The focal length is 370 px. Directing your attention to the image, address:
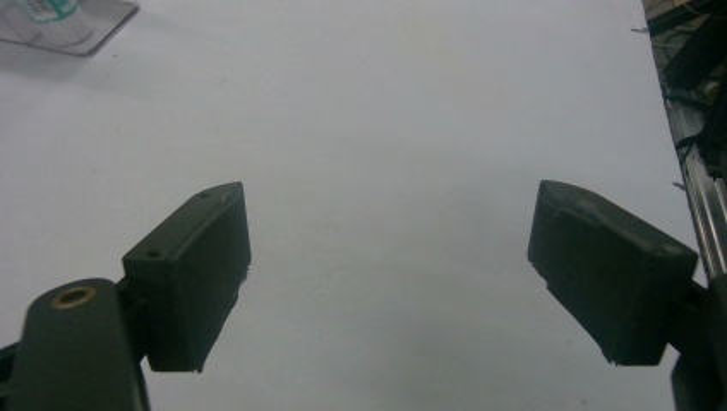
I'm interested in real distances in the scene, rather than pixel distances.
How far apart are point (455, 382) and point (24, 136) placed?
241 mm

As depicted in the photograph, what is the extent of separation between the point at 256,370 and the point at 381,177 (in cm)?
9.7

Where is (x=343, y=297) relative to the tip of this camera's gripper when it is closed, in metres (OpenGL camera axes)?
(-0.016, -0.030, -0.035)

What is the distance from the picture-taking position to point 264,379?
0.133 metres

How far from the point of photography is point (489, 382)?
0.131 m

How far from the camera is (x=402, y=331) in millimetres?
141

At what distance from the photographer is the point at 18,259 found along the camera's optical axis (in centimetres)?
15.9

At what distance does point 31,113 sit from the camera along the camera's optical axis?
0.666ft

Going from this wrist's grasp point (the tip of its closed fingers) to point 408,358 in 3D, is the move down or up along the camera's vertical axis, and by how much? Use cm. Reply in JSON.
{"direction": "down", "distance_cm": 4.9}

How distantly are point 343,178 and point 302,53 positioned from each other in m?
0.097

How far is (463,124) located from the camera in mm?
194

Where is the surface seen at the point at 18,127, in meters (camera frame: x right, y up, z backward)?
(-0.184, 0.042, -0.198)

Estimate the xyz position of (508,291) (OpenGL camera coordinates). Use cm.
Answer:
(5.8, -3.4, -14.7)

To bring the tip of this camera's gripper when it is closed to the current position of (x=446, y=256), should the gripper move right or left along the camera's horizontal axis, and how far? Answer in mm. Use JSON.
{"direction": "right", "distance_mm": 26}

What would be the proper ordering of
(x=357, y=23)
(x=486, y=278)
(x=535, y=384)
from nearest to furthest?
(x=535, y=384) < (x=486, y=278) < (x=357, y=23)

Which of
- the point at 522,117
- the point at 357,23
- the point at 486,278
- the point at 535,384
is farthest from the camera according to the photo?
the point at 357,23

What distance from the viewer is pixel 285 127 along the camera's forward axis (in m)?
0.195

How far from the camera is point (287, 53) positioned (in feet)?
0.740

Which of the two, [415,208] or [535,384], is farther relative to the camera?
[415,208]

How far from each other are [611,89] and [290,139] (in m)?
0.177

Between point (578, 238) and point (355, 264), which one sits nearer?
point (578, 238)

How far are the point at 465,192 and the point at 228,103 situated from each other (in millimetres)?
135

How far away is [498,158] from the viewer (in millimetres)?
181

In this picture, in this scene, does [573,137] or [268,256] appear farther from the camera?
[573,137]

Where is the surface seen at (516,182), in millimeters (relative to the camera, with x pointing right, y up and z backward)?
(72, 11, -174)

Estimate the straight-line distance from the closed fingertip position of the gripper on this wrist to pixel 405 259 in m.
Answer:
0.047

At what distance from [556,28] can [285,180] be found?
196 mm
